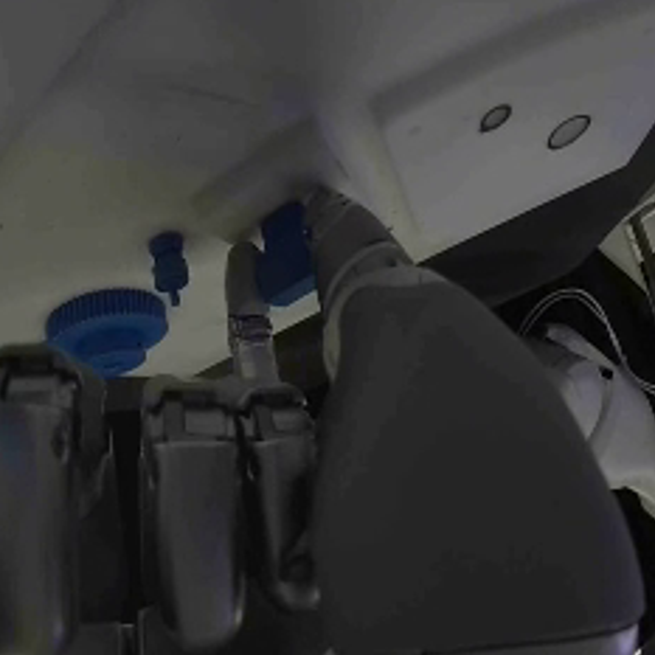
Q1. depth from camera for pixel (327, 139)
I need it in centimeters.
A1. Pixel (327, 139) sits about 11.4 cm away.

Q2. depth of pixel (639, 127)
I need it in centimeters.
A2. Its depth is about 15.9 cm.

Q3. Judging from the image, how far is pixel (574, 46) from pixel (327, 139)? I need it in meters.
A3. I'd say 0.087 m.

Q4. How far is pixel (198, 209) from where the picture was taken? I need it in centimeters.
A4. Looks like 12.5 cm.

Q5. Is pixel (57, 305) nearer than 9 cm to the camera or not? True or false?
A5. False

